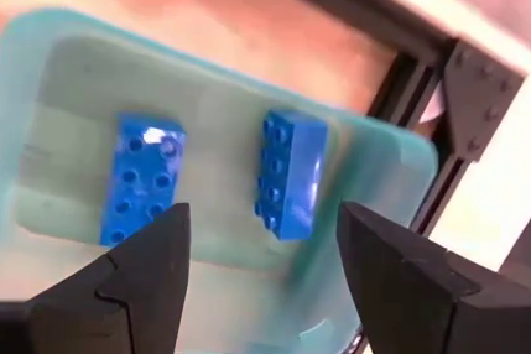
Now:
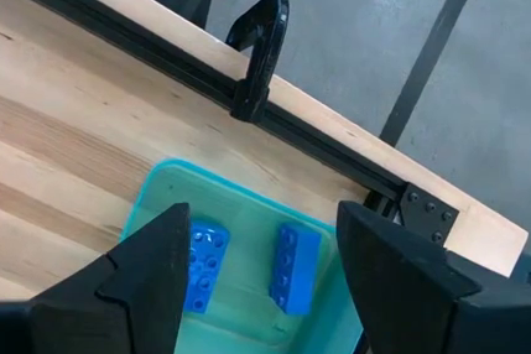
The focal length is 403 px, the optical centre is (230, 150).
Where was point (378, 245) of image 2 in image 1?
on the gripper
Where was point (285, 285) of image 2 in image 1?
[276, 201]
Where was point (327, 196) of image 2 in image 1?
[336, 68]
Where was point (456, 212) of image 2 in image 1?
[520, 78]
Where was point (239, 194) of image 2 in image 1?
[199, 72]
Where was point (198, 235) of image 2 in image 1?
[136, 140]
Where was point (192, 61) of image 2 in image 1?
out of view
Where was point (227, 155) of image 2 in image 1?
[173, 8]
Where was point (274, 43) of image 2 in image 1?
out of view
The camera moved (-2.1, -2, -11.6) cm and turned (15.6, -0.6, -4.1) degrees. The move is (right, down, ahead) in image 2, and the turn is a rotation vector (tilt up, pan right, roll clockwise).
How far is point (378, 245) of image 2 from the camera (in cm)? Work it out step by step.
Match in image 1: it moves with the camera, so can't triangulate
Depth by eye ≈ 8.1 cm
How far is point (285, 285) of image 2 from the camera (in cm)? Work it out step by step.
Match in image 1: (276, 201)
Lens distortion: small
Without the rotation = (276, 201) rotated by (-15.6, 0.6, 4.1) degrees = (276, 323)
Shift in y = 323 - 285 = 38 px
Pixels from centre = 323 - 150 = 173 px
Depth = (focal length × move down - pixels from centre × move ahead) / shift = (403 × (-2) - 173 × (-11.6)) / 38 = (-806 - (-2006.8)) / 38 = 1200.8 / 38 = 31.6 cm
